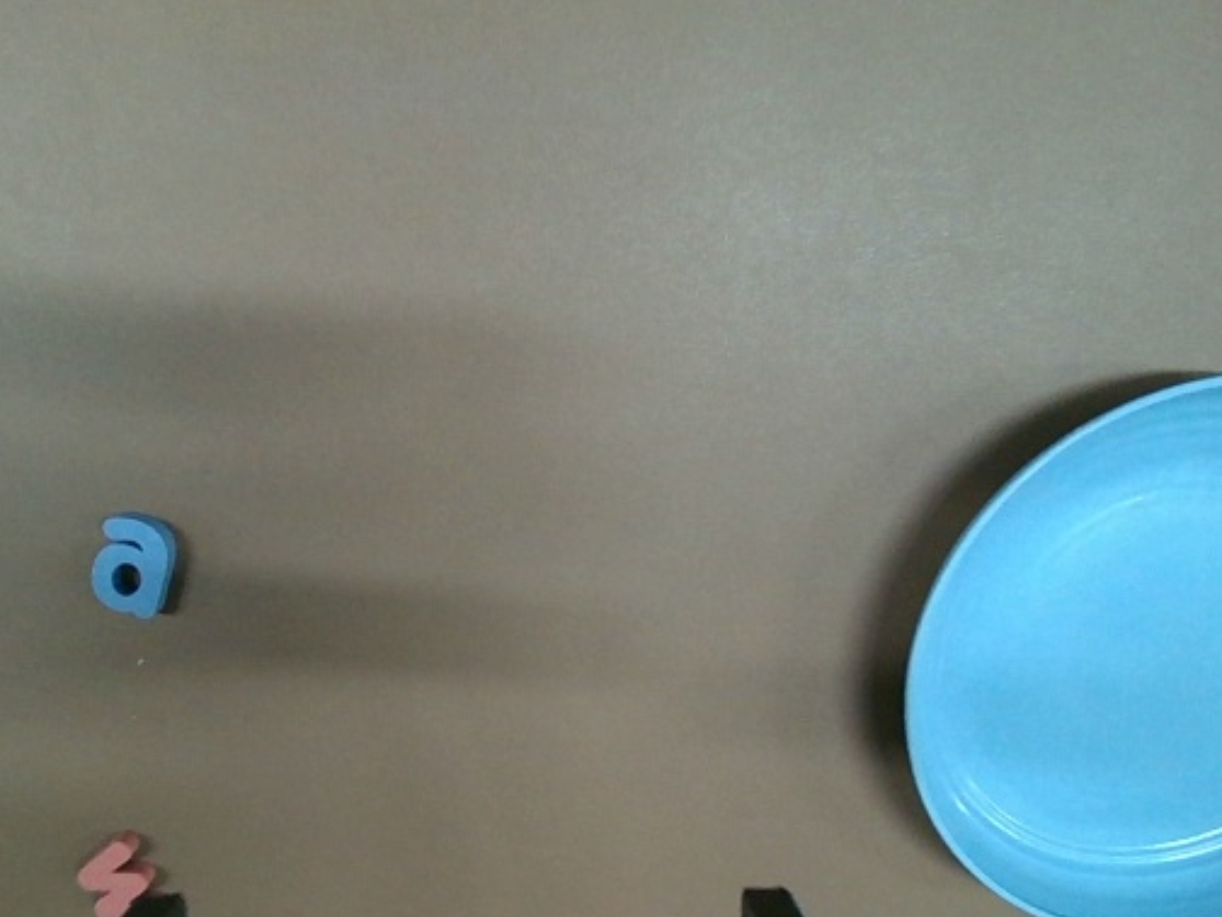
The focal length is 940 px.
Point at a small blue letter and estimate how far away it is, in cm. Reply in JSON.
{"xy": [132, 568], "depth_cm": 31.7}
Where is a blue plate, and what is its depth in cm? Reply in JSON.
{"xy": [1101, 680], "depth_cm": 32.6}
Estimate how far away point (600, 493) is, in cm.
31.1
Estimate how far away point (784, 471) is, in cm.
30.9
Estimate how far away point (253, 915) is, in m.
0.354
